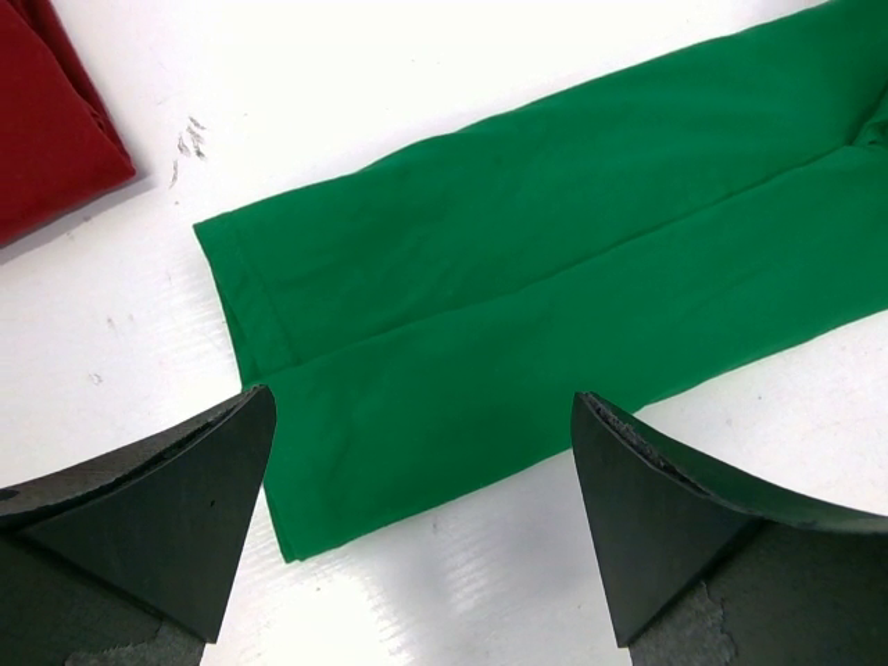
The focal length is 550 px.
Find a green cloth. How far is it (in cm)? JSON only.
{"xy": [633, 235], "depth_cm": 31.3}
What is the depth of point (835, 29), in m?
0.343
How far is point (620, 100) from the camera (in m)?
0.324
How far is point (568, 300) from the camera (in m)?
0.300
